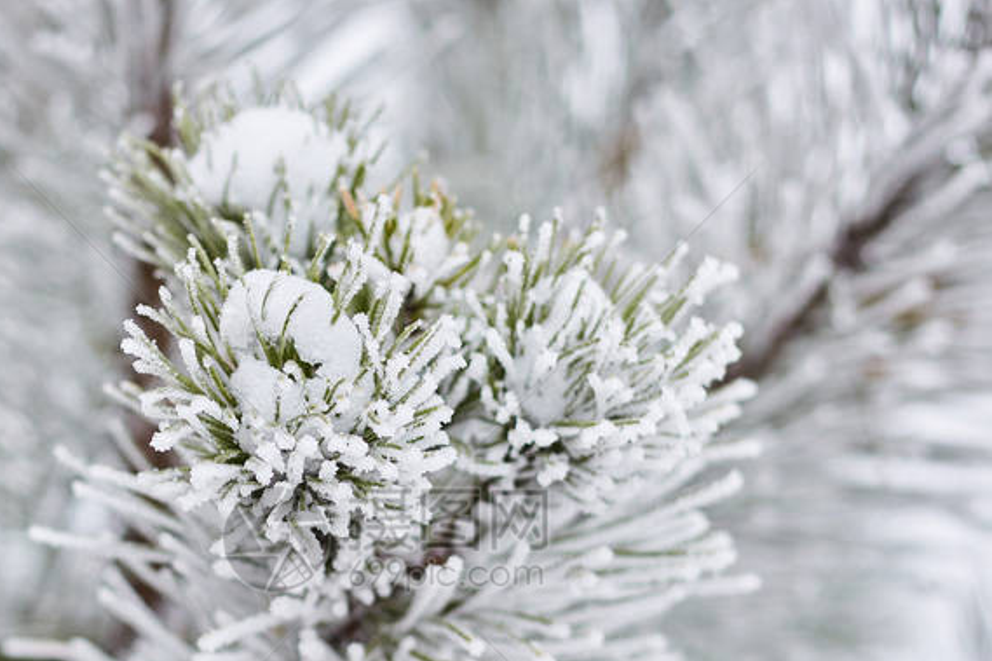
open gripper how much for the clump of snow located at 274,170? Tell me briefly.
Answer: That'd be about 1.1 inches.
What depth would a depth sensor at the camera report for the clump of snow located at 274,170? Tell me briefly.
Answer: Somewhere near 12.1 inches.
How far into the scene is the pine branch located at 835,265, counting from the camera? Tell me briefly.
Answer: Roughly 15.7 inches from the viewpoint.
